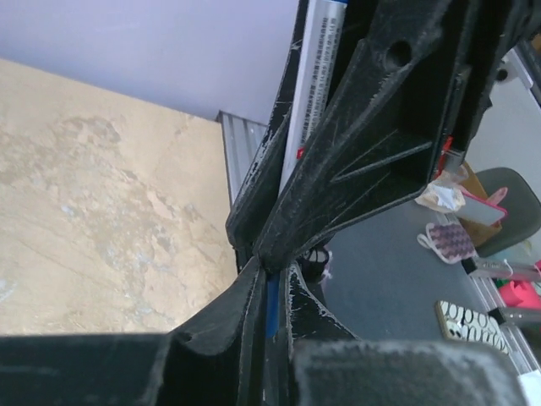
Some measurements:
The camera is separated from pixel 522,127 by 84.3 in.
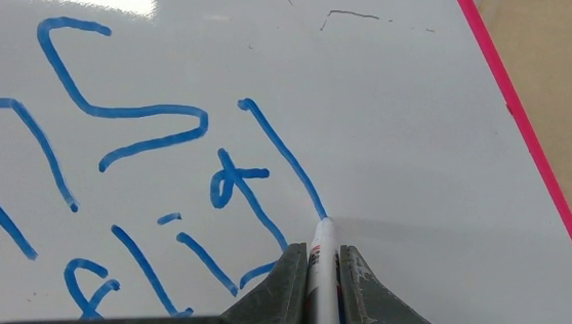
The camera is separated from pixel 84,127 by 6.3 in.
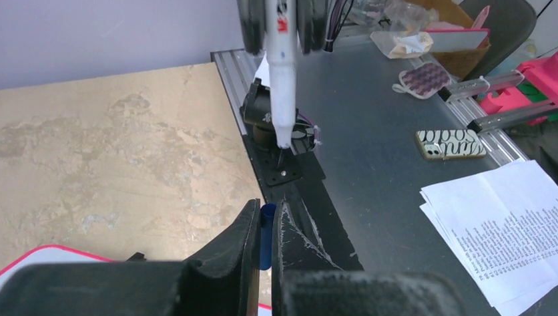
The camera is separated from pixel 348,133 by 24.1 in.
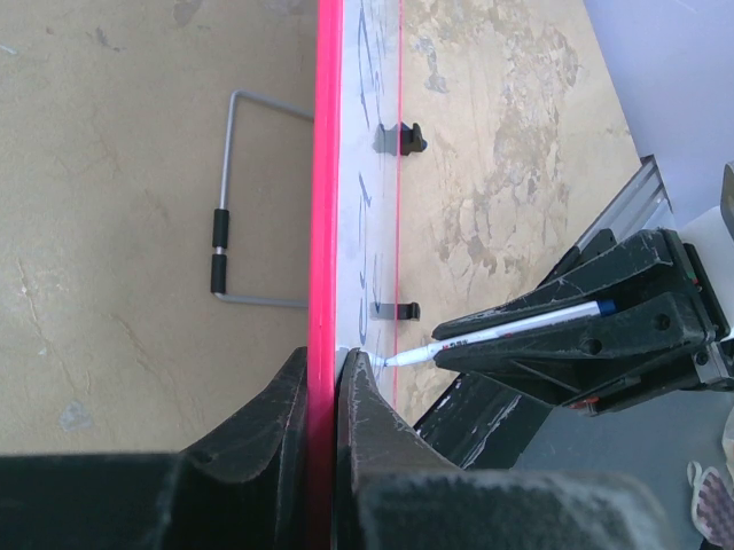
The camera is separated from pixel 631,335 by 8.9 in.
